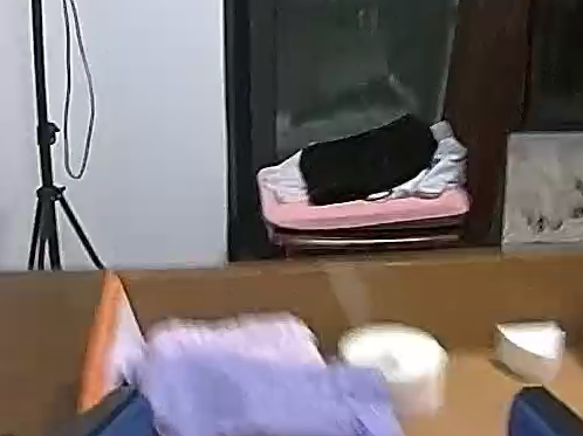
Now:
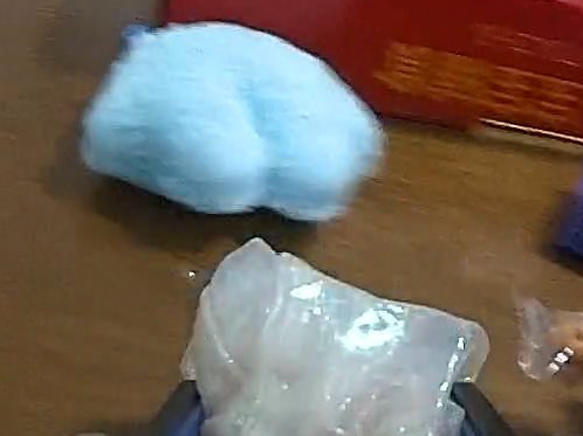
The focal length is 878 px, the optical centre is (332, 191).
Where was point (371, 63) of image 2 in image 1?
out of view
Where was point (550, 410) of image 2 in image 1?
out of view
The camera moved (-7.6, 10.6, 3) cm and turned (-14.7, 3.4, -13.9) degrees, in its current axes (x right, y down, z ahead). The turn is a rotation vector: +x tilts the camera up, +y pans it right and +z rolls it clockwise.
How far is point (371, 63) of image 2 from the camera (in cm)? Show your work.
Same point in image 1: out of view, so can't triangulate
Estimated depth ~ 32.6 cm
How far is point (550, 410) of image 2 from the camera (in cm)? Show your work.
Same point in image 1: out of view, so can't triangulate
Estimated depth ~ 22.4 cm
